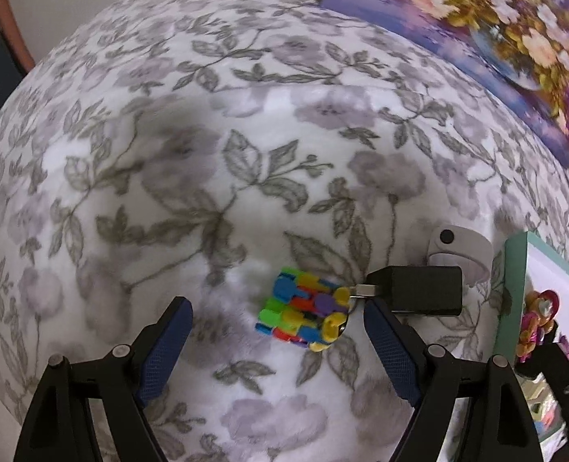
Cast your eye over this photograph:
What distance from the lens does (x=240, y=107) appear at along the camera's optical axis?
182 millimetres

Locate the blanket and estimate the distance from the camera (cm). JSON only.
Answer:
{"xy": [155, 157], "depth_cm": 16.6}

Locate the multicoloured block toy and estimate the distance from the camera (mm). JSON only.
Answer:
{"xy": [304, 312], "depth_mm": 123}

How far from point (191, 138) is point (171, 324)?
14.1 cm

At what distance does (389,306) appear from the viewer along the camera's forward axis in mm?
118

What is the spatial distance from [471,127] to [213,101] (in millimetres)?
275

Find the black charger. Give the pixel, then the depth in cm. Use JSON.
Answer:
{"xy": [420, 291], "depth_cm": 11.8}

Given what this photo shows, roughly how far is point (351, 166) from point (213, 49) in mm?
199

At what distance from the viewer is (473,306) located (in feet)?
0.514

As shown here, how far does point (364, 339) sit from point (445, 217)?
0.119 m

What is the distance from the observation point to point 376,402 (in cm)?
13.1

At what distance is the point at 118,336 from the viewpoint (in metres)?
0.127

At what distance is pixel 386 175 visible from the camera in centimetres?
18.1

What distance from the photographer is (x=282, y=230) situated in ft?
0.525

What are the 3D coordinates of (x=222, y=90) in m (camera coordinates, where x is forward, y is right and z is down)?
(0.194, -0.054, -0.125)

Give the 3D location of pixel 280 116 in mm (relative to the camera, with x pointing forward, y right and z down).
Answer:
(188, -3, -92)

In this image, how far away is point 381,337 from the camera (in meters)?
0.097

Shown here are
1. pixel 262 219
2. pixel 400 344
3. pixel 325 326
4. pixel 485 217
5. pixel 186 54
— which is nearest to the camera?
pixel 400 344

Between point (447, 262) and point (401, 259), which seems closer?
point (447, 262)

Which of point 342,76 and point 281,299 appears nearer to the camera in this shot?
point 281,299
